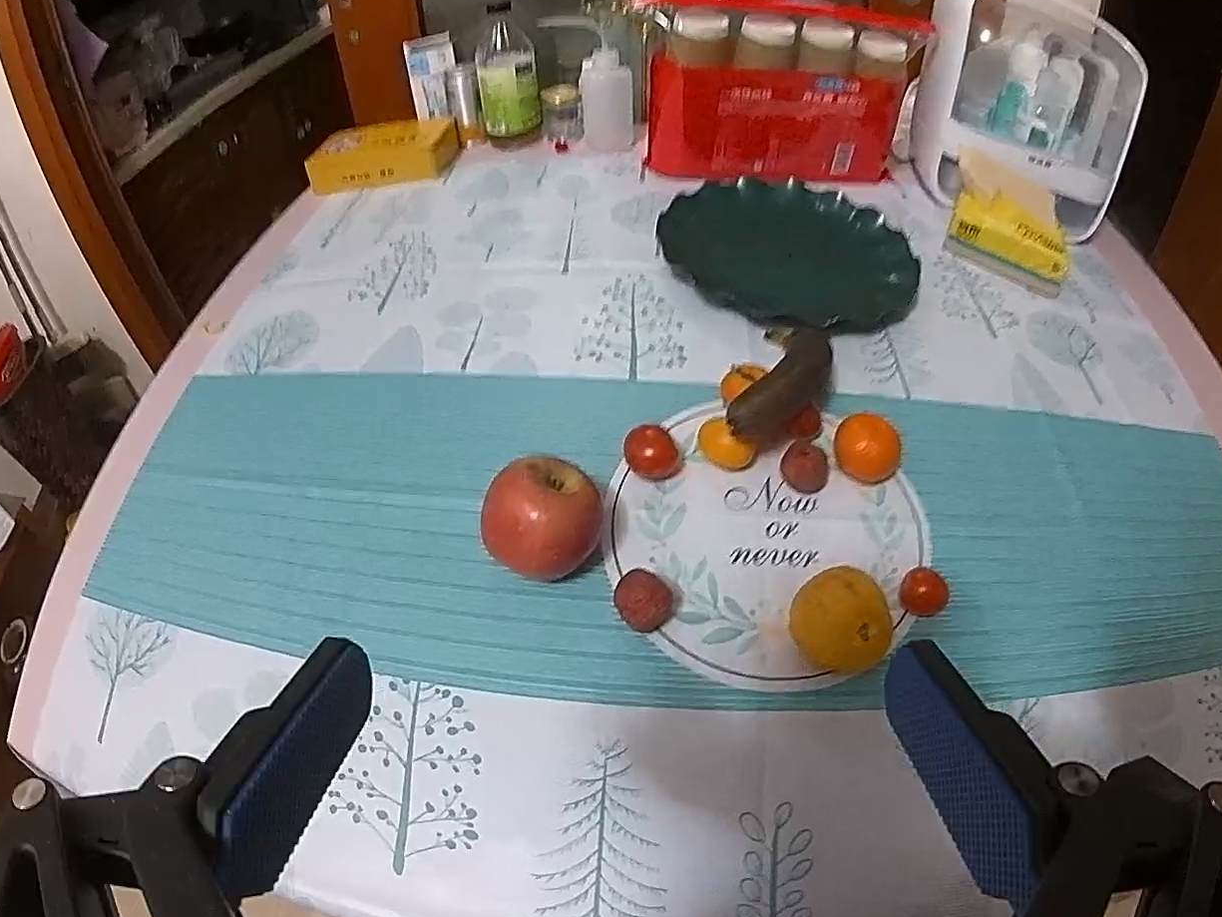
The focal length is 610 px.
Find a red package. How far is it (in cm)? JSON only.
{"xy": [721, 121], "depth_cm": 55.8}
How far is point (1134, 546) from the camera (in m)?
0.34
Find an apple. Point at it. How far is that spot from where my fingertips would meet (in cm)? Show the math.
Where the fingertips would meet: at (619, 630), depth ≈ 13.1 cm
Apple: at (544, 503), depth ≈ 31.1 cm
Forward = object depth - fingertip depth = 31.1 - 13.1 = 18.0 cm
Right of the fingertips ≈ -3.8 cm
Down from the fingertips ≈ -1.8 cm
Distance = √(forward² + right² + down²) = √(18.0² + (-3.8)² + (-1.8)²) = 18.5 cm
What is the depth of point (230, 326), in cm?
50.6
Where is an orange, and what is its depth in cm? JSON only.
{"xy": [865, 440], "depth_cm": 35.8}
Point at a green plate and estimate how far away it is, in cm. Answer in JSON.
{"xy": [787, 255], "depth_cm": 52.5}
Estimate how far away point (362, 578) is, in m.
0.34
